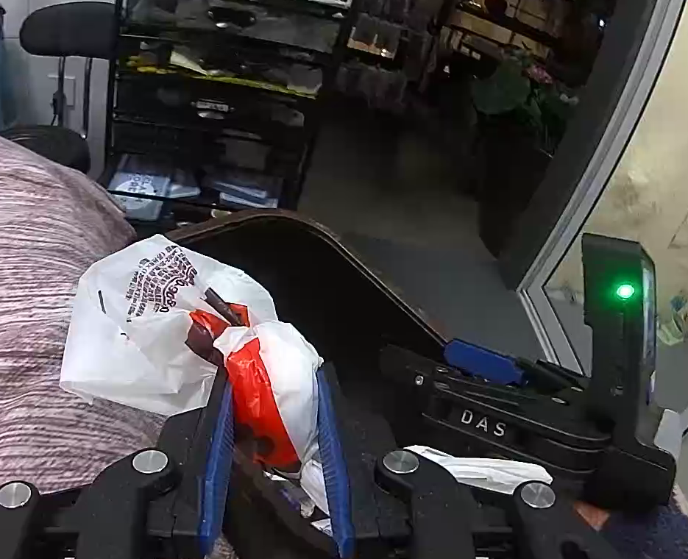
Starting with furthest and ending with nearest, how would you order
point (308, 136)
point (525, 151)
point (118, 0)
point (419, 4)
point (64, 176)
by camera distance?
point (419, 4) > point (525, 151) > point (308, 136) > point (118, 0) > point (64, 176)

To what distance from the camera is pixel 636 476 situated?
0.14 metres

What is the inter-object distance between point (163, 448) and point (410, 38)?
2955mm

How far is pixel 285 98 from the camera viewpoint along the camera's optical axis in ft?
2.16

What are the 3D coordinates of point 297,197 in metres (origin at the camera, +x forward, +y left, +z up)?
(0.797, 0.082, 0.146)

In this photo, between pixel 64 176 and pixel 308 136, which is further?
pixel 308 136

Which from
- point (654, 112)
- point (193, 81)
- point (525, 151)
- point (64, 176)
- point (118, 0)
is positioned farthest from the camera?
point (525, 151)

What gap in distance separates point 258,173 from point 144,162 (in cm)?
20.2

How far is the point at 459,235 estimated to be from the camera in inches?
77.19

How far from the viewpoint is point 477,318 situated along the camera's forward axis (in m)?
1.53

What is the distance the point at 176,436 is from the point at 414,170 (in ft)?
7.86

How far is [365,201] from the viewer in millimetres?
1952

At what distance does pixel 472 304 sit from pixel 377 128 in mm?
1552

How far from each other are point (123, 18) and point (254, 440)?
2.155 feet

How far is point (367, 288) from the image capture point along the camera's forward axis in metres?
0.41

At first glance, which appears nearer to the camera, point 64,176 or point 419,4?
point 64,176

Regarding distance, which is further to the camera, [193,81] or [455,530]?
[193,81]

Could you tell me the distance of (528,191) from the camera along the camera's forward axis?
1.77 metres

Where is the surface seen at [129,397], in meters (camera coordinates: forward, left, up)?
(0.128, 0.067, -0.038)

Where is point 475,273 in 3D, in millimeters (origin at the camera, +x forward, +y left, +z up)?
(1748, -525, 19)

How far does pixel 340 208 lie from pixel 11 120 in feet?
4.16

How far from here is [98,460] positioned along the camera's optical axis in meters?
0.16

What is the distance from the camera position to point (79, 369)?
0.420 ft
